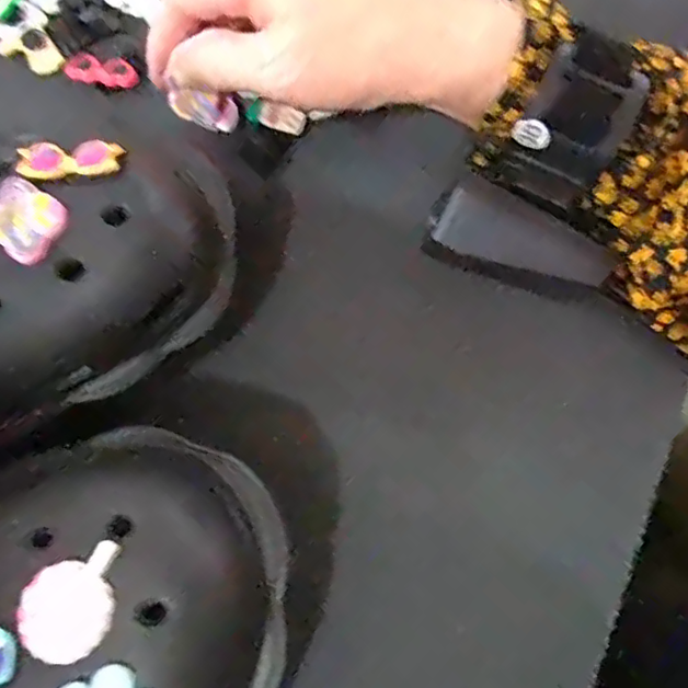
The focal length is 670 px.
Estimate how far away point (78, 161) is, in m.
0.21
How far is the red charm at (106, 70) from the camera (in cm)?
32.7
